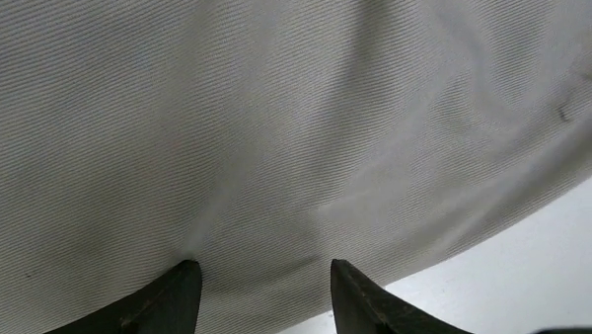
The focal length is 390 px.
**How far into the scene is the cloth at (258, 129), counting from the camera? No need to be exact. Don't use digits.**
thirteen centimetres

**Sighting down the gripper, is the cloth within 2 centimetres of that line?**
no

